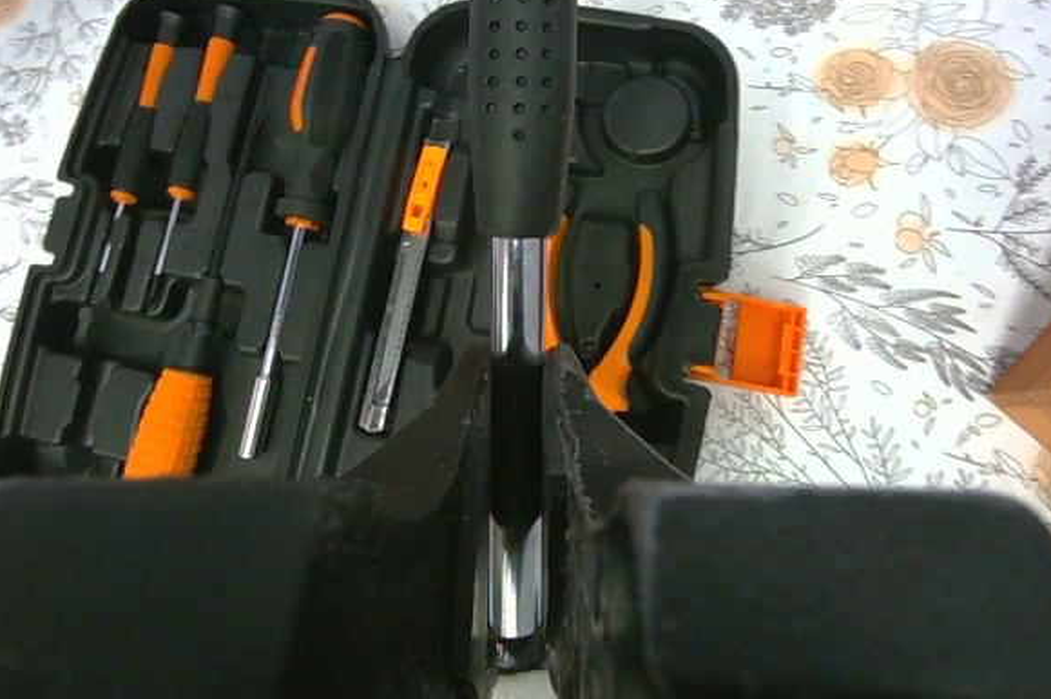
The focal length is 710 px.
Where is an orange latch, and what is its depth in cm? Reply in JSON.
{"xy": [752, 343], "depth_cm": 28.5}
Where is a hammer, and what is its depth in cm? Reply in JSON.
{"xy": [524, 29], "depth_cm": 11.5}
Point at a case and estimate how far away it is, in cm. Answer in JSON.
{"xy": [227, 373], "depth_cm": 30.9}
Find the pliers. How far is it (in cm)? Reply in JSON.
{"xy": [640, 305], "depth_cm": 27.1}
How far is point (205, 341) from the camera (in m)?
0.303
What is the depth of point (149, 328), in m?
0.327
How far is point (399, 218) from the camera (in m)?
0.298
